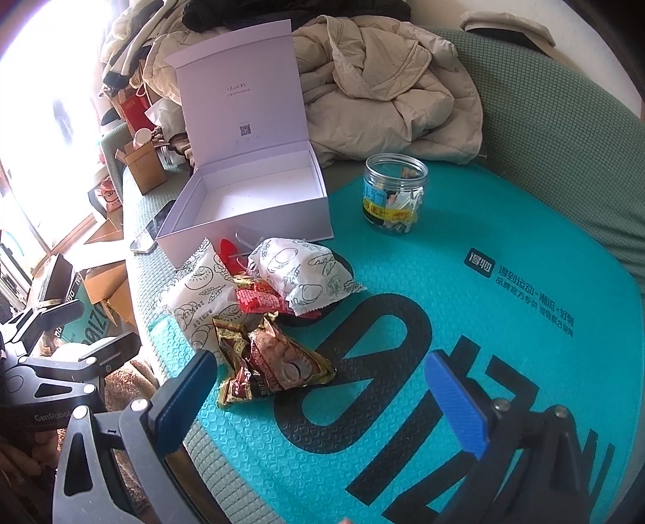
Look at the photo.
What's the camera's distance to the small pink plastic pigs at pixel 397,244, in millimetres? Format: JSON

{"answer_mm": null}

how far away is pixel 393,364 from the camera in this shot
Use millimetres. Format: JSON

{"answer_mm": 201}

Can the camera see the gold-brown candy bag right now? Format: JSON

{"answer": true}

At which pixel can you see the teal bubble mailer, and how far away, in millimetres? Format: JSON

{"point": [484, 242], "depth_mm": 280}

